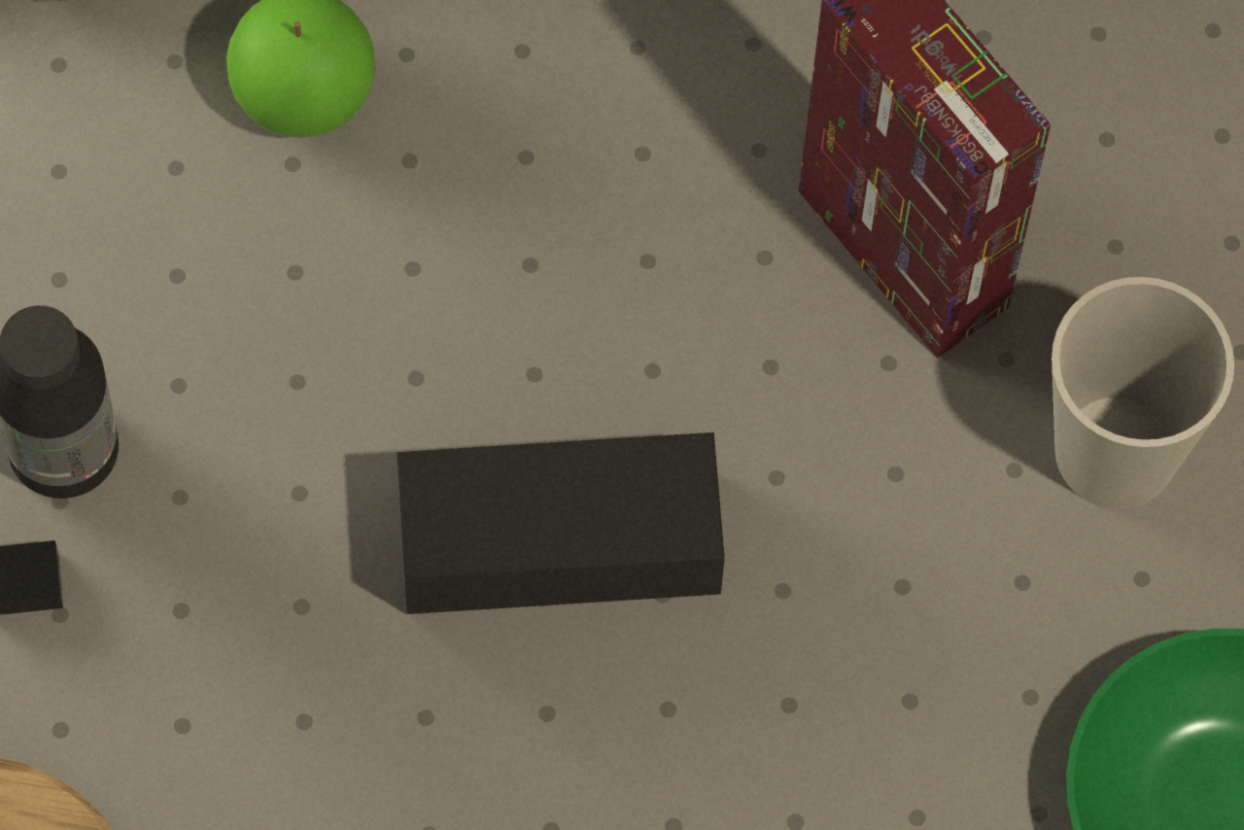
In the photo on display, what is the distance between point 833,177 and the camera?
2.134 m

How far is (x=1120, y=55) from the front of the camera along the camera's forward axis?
2.212 m

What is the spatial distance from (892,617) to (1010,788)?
0.085 metres

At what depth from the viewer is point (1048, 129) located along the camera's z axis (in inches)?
78.72

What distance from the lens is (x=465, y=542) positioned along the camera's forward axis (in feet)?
6.829

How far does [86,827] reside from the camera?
6.793 feet

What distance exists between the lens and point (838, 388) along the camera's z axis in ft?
7.076

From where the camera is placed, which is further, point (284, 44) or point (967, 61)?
point (284, 44)

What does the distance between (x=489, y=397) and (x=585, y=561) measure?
105 mm

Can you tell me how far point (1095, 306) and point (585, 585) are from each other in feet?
0.760

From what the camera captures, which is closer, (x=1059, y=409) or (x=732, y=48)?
(x=1059, y=409)

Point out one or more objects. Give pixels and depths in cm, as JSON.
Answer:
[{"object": "cup", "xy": [1135, 387], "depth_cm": 214.2}]

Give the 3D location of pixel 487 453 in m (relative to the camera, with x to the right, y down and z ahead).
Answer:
(-0.054, 0.015, 2.095)

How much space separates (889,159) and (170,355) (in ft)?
1.035

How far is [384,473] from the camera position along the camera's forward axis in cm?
214.0

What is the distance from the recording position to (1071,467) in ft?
6.941

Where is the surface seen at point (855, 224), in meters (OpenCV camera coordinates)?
(0.095, -0.078, 2.147)
